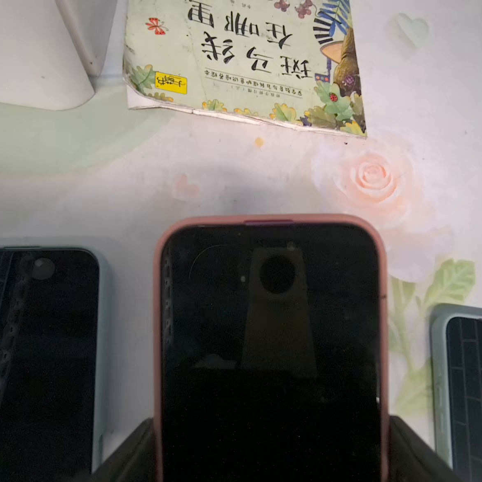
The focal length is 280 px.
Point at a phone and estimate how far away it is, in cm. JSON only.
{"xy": [243, 284], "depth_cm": 8.4}
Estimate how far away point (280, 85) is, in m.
0.199
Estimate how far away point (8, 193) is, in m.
0.146
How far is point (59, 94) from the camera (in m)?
0.154
